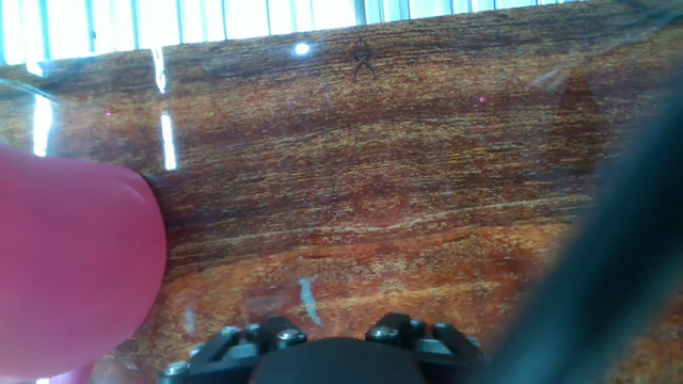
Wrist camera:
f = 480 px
the spot at pixel (x=375, y=189) farther than the spot at pixel (x=121, y=232) by: 3.6 inches.
the spot at pixel (x=491, y=207) z distance from camera: 17.0 inches.
estimated depth of the spot at pixel (x=613, y=65): 17.2 inches.
the spot at pixel (x=284, y=220) distance from lens: 16.8 inches.
viewer distance to the spot at pixel (x=171, y=84): 16.8 inches.
the spot at pixel (x=266, y=292) z distance from camera: 16.7 inches.
point-to-point distance the spot at pixel (x=284, y=220)–the spot at pixel (x=613, y=65): 12.9 inches.
